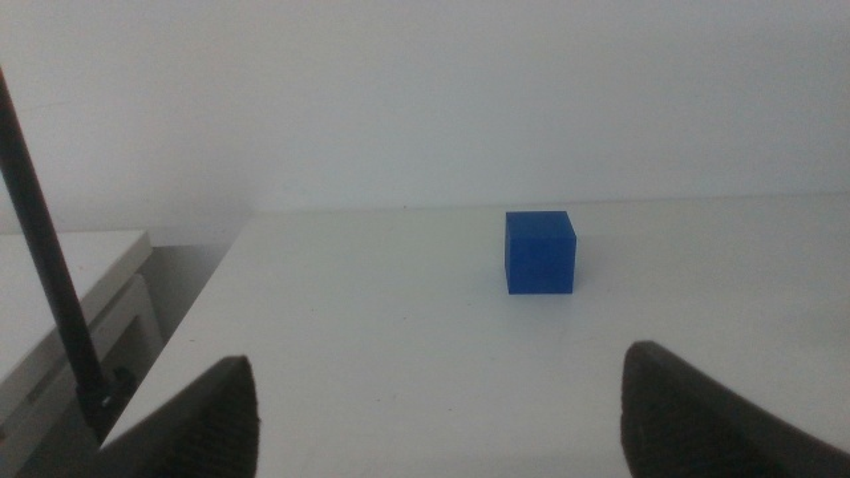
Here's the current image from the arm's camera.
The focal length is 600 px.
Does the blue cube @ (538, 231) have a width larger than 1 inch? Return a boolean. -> True
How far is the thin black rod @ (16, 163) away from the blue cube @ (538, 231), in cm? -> 36.8 centimeters
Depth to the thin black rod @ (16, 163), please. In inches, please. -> 15.7 inches
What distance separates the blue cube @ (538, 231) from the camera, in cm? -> 47.0 centimeters
